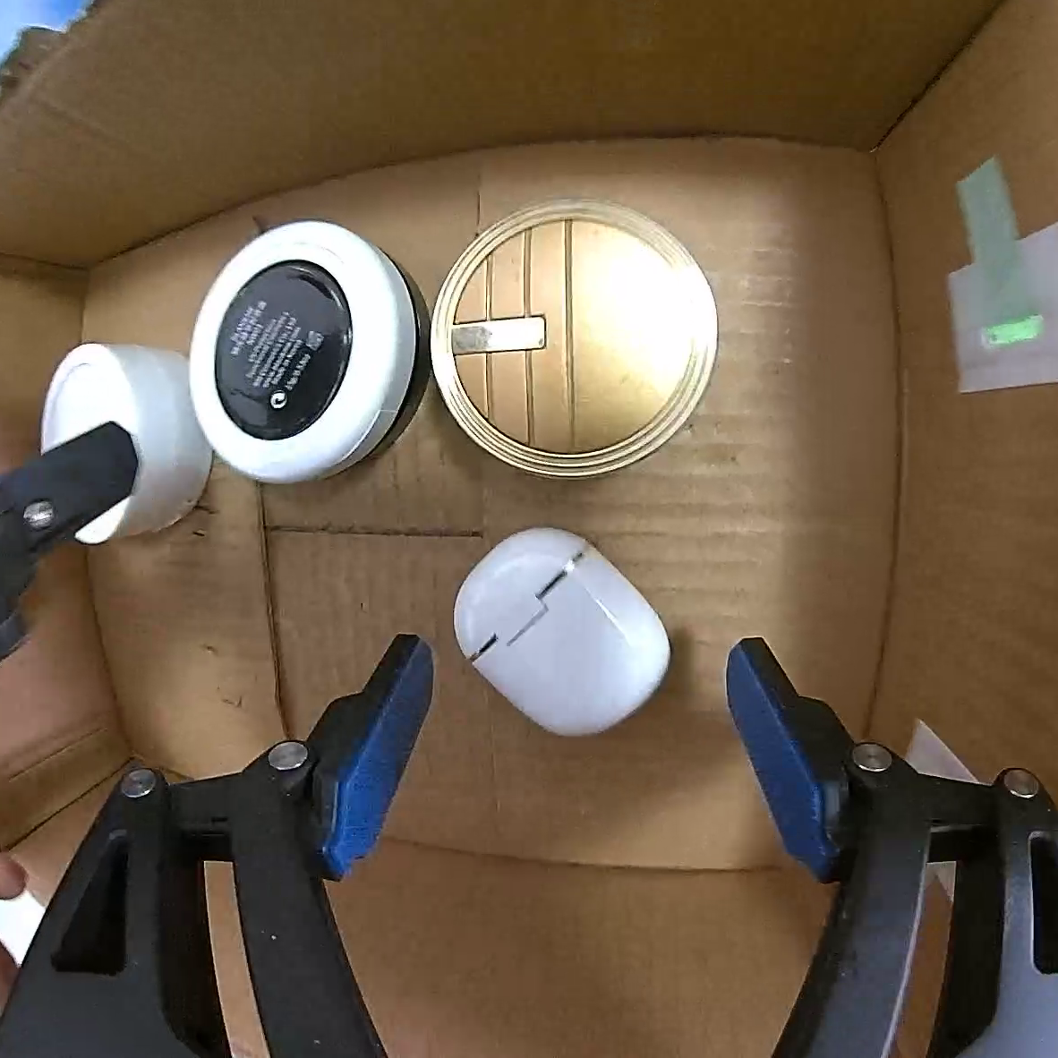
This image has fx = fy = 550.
1. From the camera's view, a person staring at the white-rimmed black compact hears 'look at the white round jar'. Which way do they turn, left or right?
left
2. Once the image is turned upside down by a half-turn rotation, is the white round jar on the left or right of the white-rimmed black compact?
right
